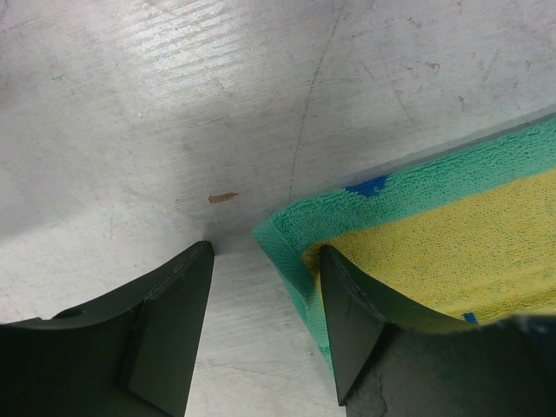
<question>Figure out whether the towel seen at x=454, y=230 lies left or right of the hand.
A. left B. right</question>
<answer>B. right</answer>
